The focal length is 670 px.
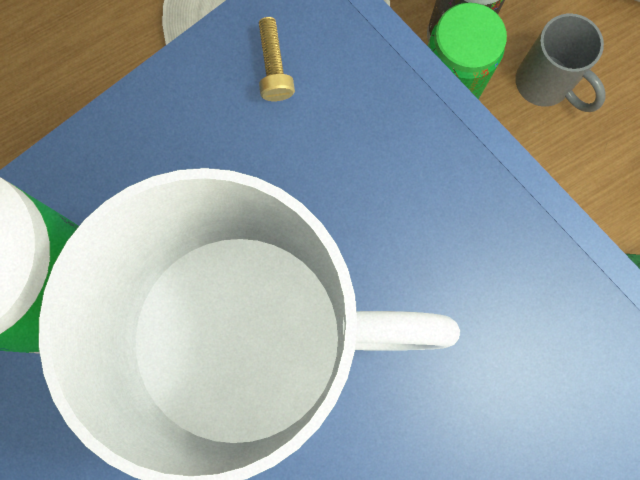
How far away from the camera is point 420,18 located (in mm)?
805

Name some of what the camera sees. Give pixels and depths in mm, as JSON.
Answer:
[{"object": "bolt", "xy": [273, 64], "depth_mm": 292}]

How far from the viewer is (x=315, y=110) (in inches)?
11.79

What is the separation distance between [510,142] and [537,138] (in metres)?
0.513

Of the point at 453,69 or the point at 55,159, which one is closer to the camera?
the point at 55,159

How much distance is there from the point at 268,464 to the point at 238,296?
107 millimetres

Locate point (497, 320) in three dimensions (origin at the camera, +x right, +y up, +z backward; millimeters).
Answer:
(75, -34, -281)

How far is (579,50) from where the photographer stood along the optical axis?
29.37 inches

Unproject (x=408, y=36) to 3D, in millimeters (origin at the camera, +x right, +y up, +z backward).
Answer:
(41, 93, -306)

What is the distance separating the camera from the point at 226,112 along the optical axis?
299 millimetres

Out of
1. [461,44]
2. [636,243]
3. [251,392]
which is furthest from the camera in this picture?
[636,243]

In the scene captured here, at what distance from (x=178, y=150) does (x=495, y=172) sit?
0.140 m

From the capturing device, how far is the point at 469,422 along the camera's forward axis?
0.273m

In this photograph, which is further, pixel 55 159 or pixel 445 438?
pixel 55 159

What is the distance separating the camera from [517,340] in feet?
0.916

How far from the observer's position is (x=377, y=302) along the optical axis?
0.926 feet

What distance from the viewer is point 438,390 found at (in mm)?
275

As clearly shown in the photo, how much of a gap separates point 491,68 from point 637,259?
0.870 feet
